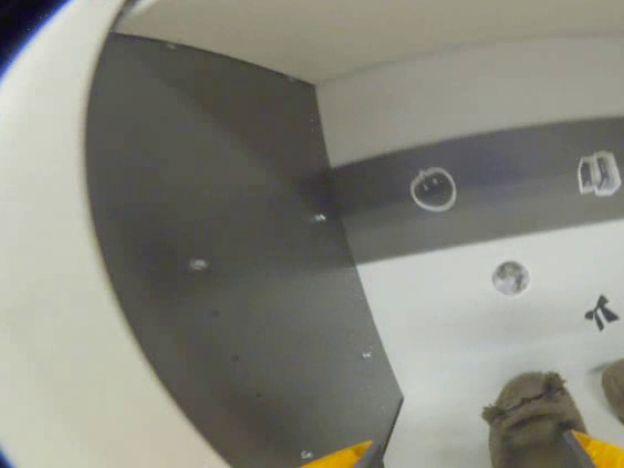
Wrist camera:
- Estimate depth: the spot at pixel (167, 321). I need it in cm. Tell me briefly.
- Somewhere near 17 centimetres.
- How much distance lies between the spot at pixel (484, 386) and the spot at pixel (167, 321), point to point? I need it in cm. Tell me briefly.
- Roughly 37 centimetres.
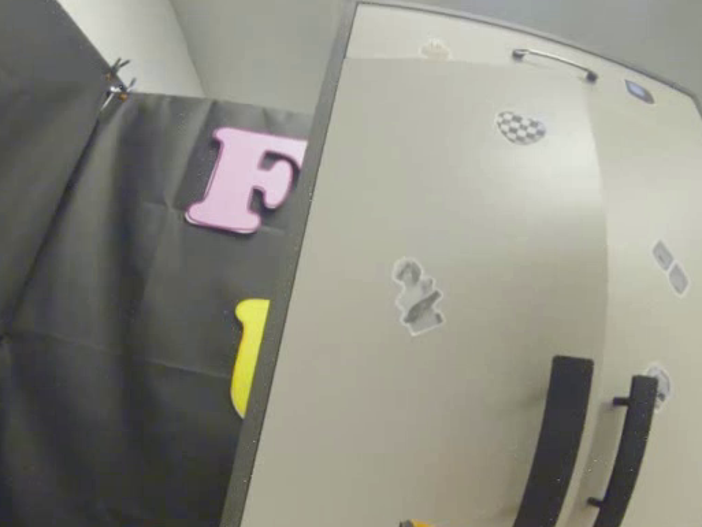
- Estimate depth: the spot at pixel (375, 110). I need it in cm. Tell me briefly.
- Somewhere near 41 centimetres.
- How much distance lies between the spot at pixel (18, 470) and the spot at pixel (375, 110), point to point? I need it in cm. Tell me briefly.
- Roughly 101 centimetres.
